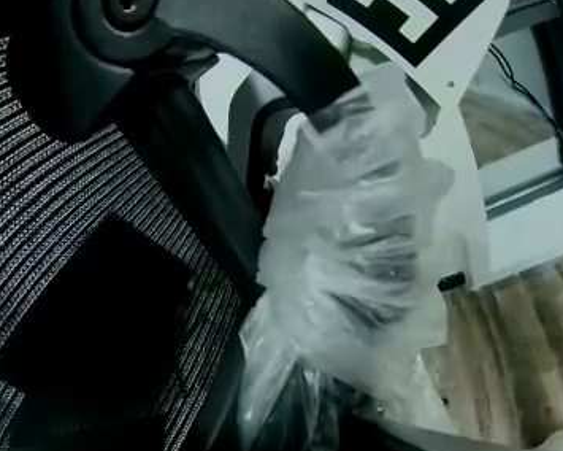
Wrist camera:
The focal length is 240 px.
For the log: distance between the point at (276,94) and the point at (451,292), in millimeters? I get 1205 mm.
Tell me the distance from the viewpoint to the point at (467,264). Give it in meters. 0.963 m from the camera.
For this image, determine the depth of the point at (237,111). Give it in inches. It's 6.7 in away.
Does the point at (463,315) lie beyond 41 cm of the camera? yes
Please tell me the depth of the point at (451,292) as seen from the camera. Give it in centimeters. 98.4 cm.
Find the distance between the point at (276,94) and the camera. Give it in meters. About 0.151 m.
